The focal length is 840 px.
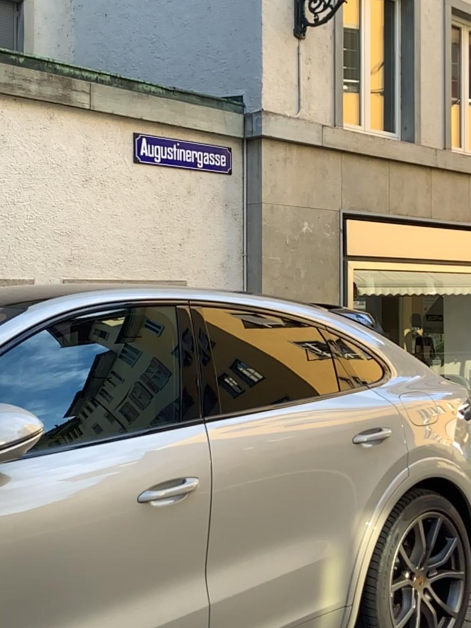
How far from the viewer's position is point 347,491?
328 centimetres

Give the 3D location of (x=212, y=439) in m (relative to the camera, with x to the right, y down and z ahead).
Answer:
(-0.07, 0.42, 2.83)

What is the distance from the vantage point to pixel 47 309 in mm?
2709

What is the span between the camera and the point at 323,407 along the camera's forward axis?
10.8ft

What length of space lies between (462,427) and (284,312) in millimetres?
1162

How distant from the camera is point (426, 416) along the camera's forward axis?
366cm

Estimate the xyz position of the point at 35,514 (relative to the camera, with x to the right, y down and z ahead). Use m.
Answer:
(-0.54, 0.54, 2.34)

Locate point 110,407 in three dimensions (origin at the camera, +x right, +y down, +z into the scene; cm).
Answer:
(-45, 34, 311)

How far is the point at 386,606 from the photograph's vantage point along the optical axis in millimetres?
3447

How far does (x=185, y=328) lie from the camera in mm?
3023

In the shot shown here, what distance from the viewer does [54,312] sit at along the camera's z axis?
2713 mm

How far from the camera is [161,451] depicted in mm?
2689

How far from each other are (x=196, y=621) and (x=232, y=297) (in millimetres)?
1137

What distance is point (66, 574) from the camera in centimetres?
242
